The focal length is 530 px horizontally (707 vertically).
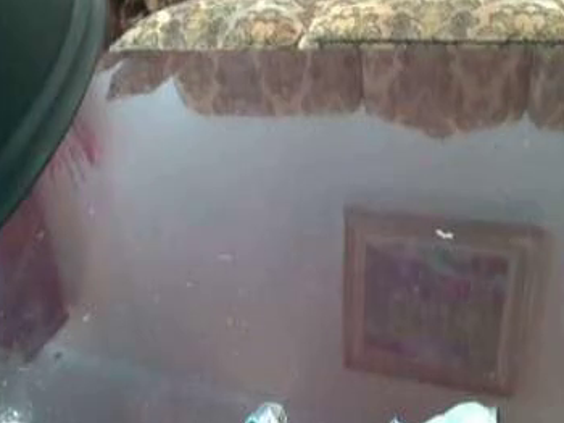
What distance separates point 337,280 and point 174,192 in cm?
22.6

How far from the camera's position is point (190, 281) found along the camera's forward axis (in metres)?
0.432

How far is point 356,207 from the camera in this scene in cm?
50.9

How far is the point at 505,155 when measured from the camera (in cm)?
57.0

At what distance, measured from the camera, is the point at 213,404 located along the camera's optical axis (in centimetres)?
32.0

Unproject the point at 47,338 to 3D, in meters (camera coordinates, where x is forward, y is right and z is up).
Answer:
(0.385, -0.180, -0.072)

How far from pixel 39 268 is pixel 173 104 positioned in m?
0.374

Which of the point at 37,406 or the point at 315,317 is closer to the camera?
the point at 37,406

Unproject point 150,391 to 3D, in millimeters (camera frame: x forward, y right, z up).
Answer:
(334, -87, -88)

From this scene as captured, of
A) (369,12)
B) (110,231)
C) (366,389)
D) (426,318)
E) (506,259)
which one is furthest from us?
(369,12)

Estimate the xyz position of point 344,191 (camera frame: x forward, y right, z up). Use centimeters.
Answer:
(53.5, 6.0, 1.4)

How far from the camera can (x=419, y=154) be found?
1.930ft

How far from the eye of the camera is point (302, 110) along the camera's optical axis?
0.732 m

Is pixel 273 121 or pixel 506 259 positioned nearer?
pixel 506 259

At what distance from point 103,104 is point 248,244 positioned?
46.4 centimetres

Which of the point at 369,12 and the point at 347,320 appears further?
the point at 369,12

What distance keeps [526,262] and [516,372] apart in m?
0.110

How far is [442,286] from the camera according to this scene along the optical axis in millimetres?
402

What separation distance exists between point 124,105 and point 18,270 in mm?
387

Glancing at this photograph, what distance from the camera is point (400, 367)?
0.338 metres

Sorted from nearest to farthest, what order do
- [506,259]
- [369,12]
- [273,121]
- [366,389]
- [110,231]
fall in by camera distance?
[366,389] < [506,259] < [110,231] < [273,121] < [369,12]

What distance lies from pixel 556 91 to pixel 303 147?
332 millimetres

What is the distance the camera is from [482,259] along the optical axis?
426 mm
